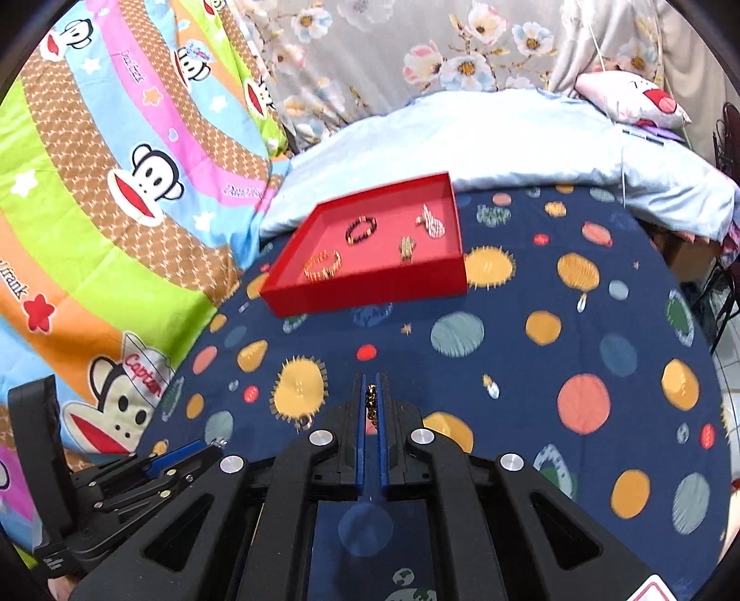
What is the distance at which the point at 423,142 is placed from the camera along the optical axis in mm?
616

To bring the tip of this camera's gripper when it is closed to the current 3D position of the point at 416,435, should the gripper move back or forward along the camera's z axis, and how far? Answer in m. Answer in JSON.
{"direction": "back", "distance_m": 0.051}

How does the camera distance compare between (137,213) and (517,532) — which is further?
(137,213)

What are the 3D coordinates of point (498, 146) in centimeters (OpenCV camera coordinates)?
(26.3, -34.2, 48.1)

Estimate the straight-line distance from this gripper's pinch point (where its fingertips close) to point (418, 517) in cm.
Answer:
11.2

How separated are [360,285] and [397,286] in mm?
39

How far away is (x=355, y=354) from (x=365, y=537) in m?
0.170

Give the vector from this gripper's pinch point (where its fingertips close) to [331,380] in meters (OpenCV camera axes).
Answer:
(-0.040, 0.030, 0.137)

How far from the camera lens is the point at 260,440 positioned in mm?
240

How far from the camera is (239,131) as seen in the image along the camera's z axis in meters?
0.691

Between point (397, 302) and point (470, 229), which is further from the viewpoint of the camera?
point (470, 229)

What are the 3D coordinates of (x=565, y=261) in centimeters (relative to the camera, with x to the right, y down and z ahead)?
(21.6, -5.5, 26.4)

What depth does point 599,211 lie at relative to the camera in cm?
30.2

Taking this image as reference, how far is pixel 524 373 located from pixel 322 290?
0.718ft

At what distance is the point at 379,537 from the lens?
0.153 metres

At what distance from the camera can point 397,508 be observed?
166 millimetres

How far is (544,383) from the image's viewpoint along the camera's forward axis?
0.623 feet

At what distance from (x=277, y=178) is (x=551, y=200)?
2.281ft

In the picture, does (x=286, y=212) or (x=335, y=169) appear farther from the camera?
(x=335, y=169)

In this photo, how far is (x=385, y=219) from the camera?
0.454 m

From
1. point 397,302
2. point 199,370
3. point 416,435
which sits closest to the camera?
point 416,435

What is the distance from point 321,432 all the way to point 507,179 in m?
0.464

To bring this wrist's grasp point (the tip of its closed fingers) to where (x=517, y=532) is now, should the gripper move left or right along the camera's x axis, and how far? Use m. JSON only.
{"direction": "right", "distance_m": 0.031}

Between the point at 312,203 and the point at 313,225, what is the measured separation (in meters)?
0.094

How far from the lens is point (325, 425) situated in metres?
0.087

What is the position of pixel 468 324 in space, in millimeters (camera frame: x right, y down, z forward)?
(90, 12, 257)

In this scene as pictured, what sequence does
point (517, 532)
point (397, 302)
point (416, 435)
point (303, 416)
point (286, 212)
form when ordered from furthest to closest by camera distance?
point (286, 212) → point (397, 302) → point (303, 416) → point (416, 435) → point (517, 532)
